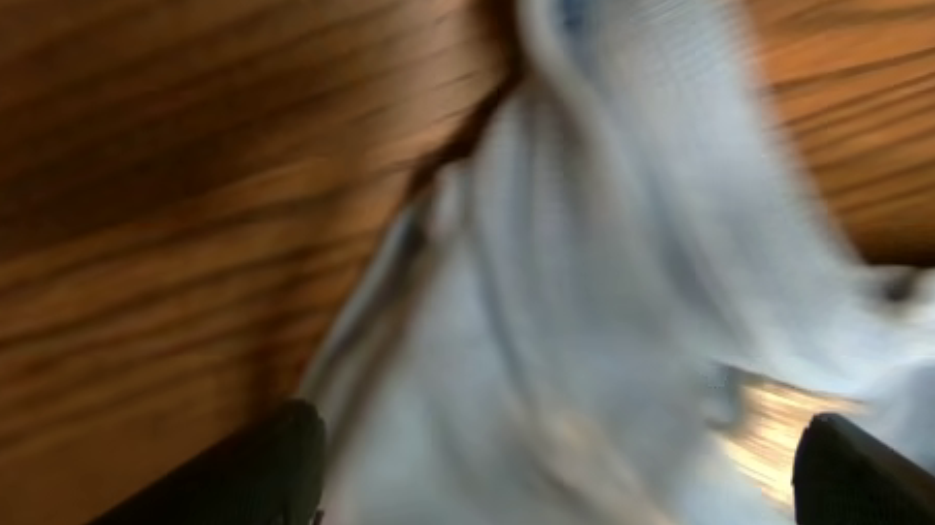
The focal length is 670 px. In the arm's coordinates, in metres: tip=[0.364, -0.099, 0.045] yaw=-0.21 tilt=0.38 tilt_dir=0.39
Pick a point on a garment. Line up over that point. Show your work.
Garment: at (616, 267)
Going straight down, the gripper lands at: (484, 303)
Gap right in the picture ~ 0.030 m
Gap up in the picture ~ 0.005 m
Picture right, in the arm's axes = (cos(yaw), sin(yaw)) = (cos(-0.21), sin(-0.21)) = (0.978, -0.208)
Picture up, in the arm's axes = (-sin(yaw), cos(yaw)) = (0.208, 0.978)
Move = gap right * picture right + gap up * picture up = 0.030 * (0.978, -0.208) + 0.005 * (0.208, 0.978) = (0.030, -0.001) m
New position = tip + move = (0.364, -0.099) + (0.030, -0.001) = (0.394, -0.100) m
Distance to move = sqrt(0.030**2 + (-0.001)**2) = 0.030 m
Lined up already (within 0.02 m)? 0.030 >= 0.02, so no
